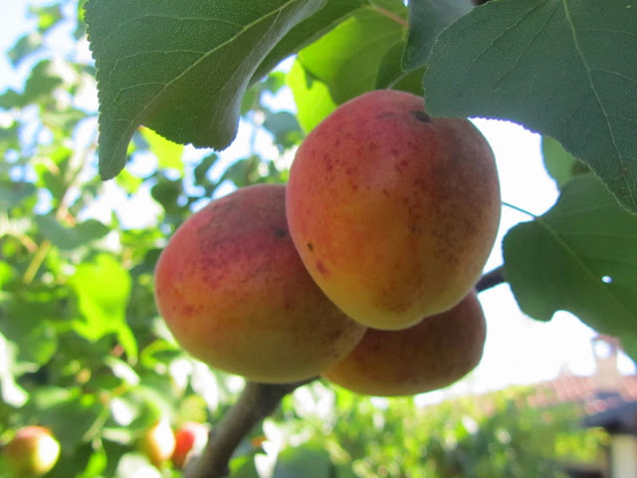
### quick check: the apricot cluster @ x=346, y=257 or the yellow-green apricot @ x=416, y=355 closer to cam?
apricot cluster

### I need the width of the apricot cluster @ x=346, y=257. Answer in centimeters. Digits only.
7.5

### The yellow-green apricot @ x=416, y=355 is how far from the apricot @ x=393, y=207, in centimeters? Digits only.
6.1

